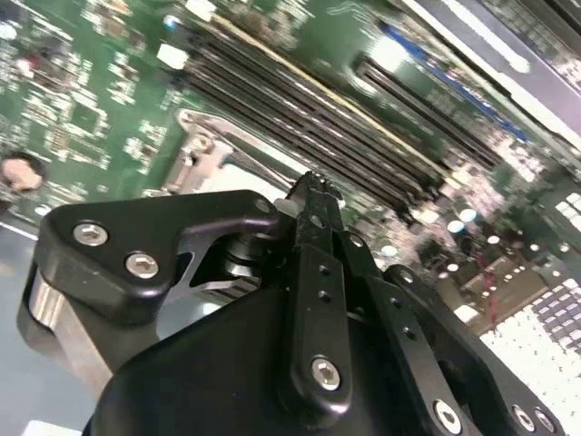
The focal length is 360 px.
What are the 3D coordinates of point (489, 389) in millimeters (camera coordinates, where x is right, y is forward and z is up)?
(46, 81, -40)

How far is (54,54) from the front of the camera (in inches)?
6.57

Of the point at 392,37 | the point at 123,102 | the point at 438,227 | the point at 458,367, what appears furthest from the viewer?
the point at 438,227

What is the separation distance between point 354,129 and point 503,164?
0.086 metres

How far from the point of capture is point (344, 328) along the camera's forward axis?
0.076m

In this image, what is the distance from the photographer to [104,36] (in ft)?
0.535

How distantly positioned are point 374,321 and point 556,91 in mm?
87

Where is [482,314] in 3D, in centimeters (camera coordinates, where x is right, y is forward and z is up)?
(12.0, 22.2, -6.1)

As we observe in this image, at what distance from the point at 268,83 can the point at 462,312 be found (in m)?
0.177

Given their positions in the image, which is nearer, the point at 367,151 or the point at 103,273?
the point at 103,273

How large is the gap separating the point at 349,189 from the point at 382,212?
1.01 inches

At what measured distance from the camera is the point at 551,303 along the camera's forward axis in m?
0.199

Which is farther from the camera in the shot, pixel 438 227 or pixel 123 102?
pixel 438 227

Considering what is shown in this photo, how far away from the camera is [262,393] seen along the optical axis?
62 millimetres

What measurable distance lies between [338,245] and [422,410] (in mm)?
61

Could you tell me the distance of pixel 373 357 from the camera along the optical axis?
3.14 inches

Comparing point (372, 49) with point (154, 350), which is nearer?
point (154, 350)

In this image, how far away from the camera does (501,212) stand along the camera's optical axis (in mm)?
211

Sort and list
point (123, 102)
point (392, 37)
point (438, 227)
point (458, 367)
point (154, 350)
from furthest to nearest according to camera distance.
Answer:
point (438, 227), point (123, 102), point (392, 37), point (458, 367), point (154, 350)

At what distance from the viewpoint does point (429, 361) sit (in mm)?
76

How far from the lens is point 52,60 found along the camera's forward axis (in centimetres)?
16.6

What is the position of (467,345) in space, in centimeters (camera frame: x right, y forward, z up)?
(4.7, 9.3, -3.4)

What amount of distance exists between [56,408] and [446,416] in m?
0.386
